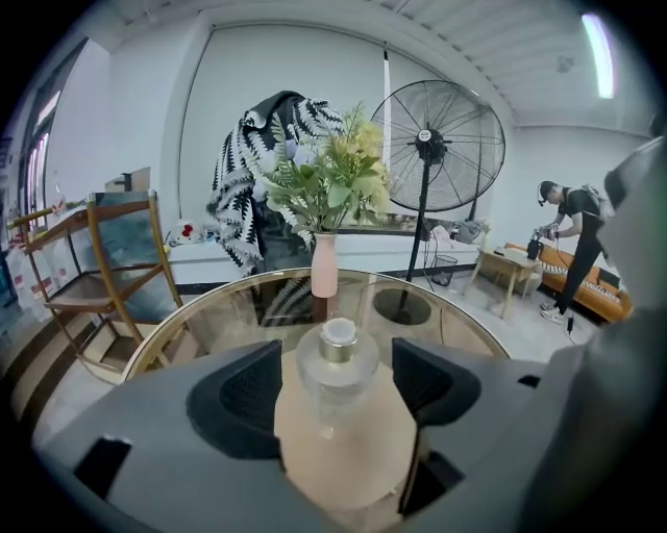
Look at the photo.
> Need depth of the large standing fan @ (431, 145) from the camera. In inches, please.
23.6
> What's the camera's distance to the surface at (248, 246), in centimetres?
55.1
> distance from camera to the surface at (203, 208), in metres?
0.948
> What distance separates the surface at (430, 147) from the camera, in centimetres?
61.1
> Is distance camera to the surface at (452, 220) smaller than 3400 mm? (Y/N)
Y
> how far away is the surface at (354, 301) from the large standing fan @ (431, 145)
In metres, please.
0.858
